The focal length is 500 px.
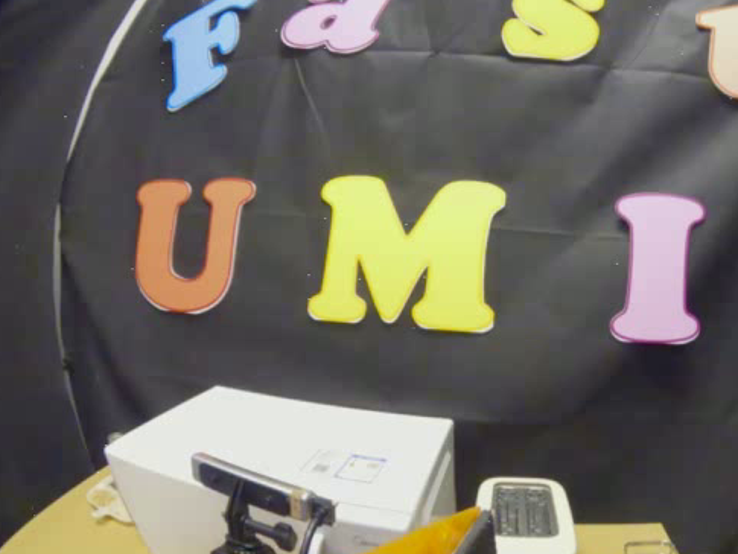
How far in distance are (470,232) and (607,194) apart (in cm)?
26.2

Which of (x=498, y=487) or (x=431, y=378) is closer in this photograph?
(x=498, y=487)

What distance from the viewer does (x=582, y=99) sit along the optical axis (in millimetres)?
821

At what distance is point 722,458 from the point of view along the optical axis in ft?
2.214

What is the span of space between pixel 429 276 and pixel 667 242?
0.436m

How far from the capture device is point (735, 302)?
0.688 metres

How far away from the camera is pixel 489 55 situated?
0.874 m

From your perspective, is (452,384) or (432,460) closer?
(432,460)

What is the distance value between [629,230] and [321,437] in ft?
2.091

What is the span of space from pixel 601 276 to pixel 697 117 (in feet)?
1.370

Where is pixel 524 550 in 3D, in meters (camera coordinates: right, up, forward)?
(0.133, -0.324, 0.420)

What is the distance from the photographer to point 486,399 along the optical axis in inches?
32.28

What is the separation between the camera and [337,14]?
0.945 m

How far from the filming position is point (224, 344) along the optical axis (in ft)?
3.066

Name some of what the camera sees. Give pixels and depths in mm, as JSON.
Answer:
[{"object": "toaster", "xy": [527, 551], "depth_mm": 417}]

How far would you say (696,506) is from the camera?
687mm

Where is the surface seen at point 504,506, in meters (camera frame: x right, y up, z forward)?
(0.143, -0.317, 0.522)
